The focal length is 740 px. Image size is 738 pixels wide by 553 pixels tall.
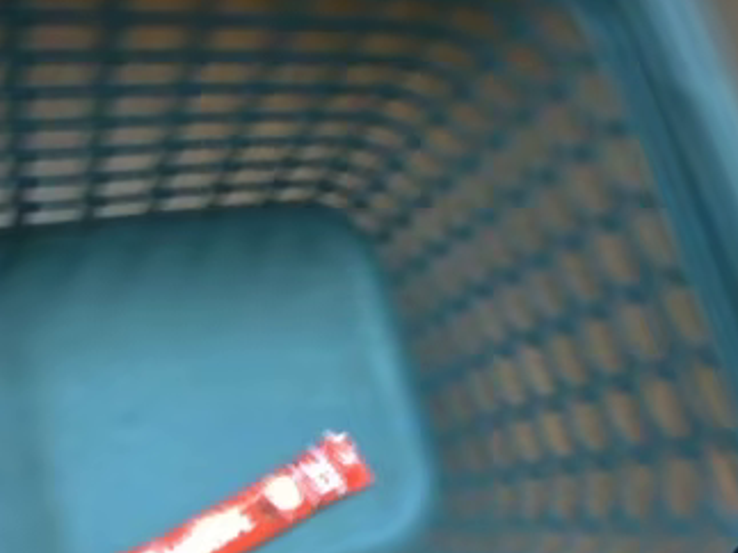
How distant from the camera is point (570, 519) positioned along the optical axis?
347 millimetres

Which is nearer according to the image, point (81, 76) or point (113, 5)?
point (113, 5)

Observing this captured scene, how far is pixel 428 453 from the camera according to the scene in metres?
0.447

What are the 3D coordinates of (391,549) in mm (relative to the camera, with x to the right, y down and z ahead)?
(13, 159, 423)

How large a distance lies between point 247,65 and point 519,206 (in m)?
0.151

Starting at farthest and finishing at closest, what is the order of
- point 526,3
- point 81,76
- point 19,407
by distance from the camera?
point 19,407
point 526,3
point 81,76

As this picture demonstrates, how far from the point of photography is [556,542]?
346 millimetres

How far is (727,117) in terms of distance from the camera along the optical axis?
0.997 feet

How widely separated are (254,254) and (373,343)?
0.092 m

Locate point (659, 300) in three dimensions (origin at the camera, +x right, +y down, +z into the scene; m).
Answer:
(0.124, 0.011, 0.320)

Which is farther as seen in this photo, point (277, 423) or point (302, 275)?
point (302, 275)

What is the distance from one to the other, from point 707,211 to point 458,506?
0.709ft

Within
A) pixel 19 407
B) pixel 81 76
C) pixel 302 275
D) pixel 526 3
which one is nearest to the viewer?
pixel 81 76

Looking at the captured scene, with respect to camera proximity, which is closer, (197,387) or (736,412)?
(736,412)

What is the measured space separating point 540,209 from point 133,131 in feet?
0.659

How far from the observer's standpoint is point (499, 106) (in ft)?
1.254

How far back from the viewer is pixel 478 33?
366mm

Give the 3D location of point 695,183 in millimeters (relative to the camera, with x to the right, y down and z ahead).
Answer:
(132, -37, 306)

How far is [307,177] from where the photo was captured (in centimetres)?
44.2

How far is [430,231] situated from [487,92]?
89mm

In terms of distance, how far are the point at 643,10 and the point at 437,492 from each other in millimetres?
278

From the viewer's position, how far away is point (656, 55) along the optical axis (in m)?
0.316

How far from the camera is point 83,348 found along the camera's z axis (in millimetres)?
405
